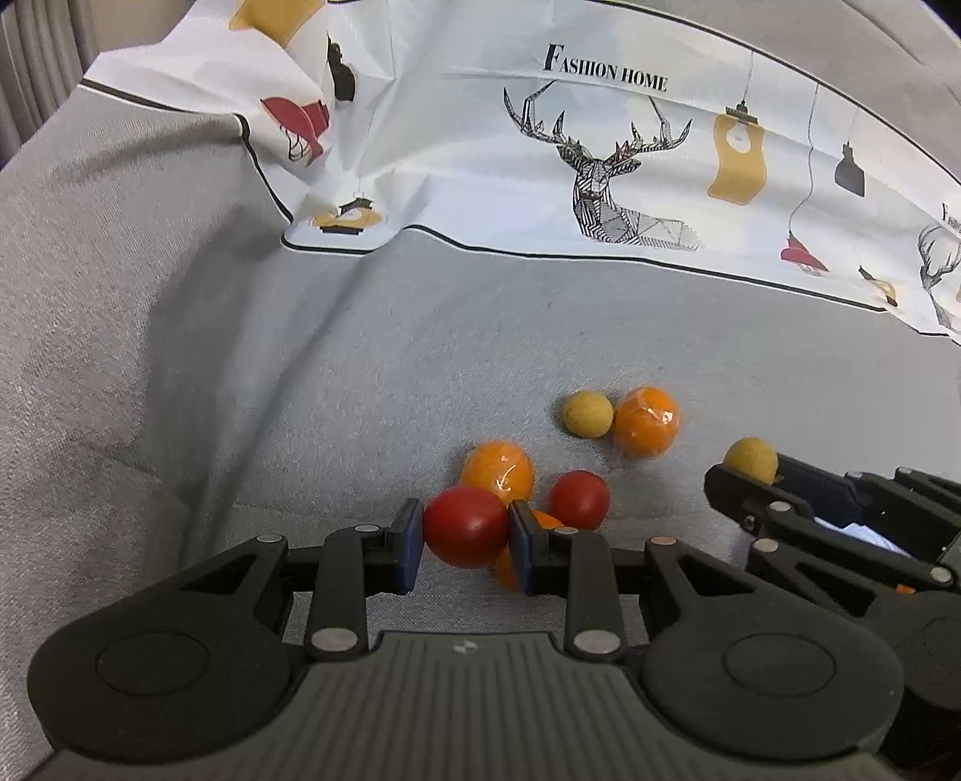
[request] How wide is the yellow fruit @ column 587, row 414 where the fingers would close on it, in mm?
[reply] approximately 30 mm
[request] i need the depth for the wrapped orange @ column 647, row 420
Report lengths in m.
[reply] approximately 0.224 m
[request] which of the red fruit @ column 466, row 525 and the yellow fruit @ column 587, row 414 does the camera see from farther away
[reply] the yellow fruit
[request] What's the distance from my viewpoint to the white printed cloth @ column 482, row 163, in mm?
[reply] approximately 373 mm
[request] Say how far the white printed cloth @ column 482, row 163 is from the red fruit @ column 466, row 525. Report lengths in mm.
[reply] approximately 350 mm
